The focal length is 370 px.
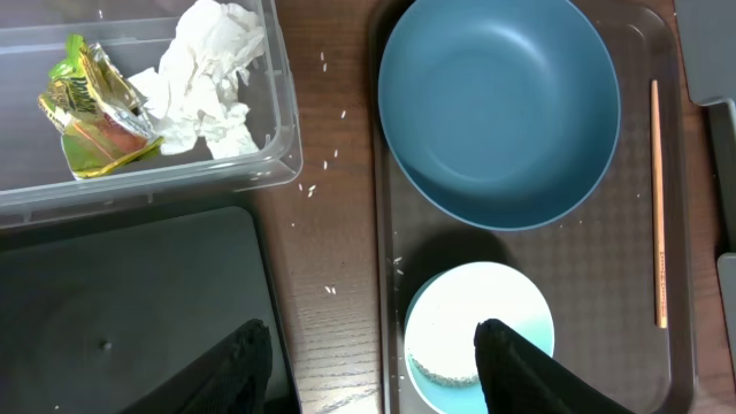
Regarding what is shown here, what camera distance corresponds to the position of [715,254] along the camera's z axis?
1.228ft

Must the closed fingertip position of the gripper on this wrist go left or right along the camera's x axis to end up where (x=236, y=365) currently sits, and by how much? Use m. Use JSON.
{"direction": "left", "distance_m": 0.026}

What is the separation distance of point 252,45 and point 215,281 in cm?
17.6

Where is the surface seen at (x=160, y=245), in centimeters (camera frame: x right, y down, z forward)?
(-16.2, 2.9, 28.4)

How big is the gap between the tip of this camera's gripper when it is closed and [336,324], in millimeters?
225

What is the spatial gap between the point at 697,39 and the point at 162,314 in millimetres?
533

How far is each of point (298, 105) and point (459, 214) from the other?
0.159 meters

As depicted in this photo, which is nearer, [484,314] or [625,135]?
[484,314]

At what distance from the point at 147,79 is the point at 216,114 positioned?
6.5 cm

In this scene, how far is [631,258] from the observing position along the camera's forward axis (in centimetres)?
35.6

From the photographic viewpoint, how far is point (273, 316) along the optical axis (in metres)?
0.298

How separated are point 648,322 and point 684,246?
81 mm

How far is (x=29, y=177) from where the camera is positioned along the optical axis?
27.3cm

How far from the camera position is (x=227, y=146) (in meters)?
0.278

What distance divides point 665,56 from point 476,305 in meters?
0.310

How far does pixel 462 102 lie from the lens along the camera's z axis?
1.084ft

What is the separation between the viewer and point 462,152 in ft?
1.081

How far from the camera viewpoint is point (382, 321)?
31.3 cm

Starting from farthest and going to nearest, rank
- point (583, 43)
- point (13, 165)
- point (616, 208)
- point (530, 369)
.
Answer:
point (616, 208) → point (583, 43) → point (13, 165) → point (530, 369)

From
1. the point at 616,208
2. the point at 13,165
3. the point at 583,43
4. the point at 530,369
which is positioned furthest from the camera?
the point at 616,208

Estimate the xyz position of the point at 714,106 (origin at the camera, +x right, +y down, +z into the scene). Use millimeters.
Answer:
(335, -99, 361)

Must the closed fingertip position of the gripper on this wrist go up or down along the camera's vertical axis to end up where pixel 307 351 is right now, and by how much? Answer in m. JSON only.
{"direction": "down", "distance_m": 0.084}

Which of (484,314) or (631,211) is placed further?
(631,211)

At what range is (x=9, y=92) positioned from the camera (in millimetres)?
273

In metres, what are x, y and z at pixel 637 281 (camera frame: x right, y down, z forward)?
(0.256, 0.071, 0.356)

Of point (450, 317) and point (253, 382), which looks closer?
point (253, 382)

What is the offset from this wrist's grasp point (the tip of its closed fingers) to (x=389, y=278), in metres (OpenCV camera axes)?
(0.016, 0.026, 0.219)
